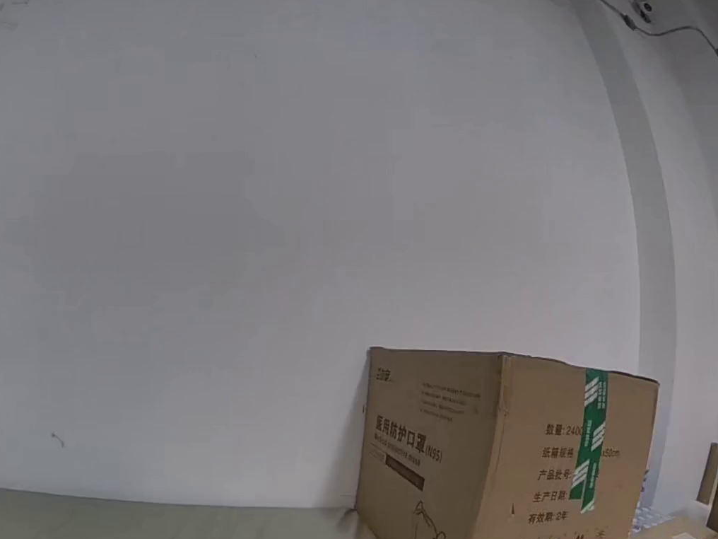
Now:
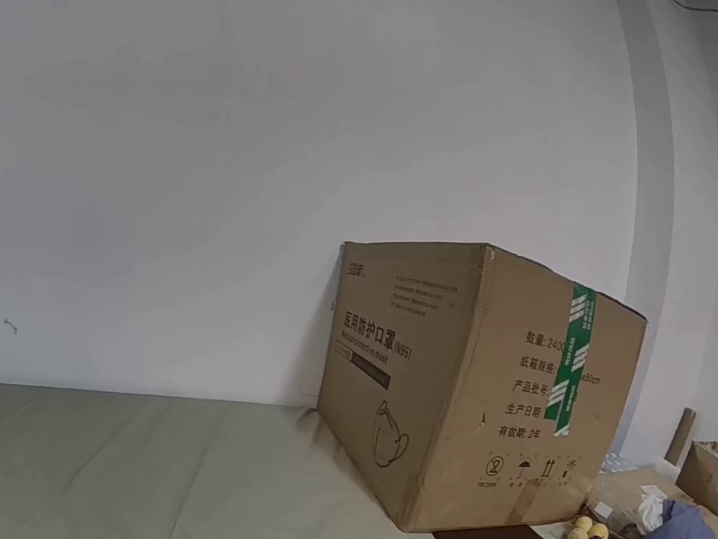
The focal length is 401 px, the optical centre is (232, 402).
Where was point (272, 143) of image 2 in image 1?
[296, 259]
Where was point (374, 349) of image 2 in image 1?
[407, 452]
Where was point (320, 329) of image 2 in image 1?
[353, 432]
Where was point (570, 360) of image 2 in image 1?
[589, 440]
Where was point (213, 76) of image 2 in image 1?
[237, 196]
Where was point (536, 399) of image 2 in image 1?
[560, 483]
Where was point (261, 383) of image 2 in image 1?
[300, 488]
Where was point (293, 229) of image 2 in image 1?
[321, 340]
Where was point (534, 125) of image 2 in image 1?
[534, 203]
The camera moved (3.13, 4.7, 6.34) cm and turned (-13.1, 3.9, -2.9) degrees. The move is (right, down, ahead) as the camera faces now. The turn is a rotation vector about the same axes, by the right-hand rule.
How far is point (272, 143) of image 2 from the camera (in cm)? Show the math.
Match in image 1: (296, 259)
Lens distortion: too large to triangulate
Depth by eye ≈ 92.8 cm
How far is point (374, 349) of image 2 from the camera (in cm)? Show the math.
Match in image 1: (407, 452)
Lens distortion: too large to triangulate
Depth by eye ≈ 84.5 cm
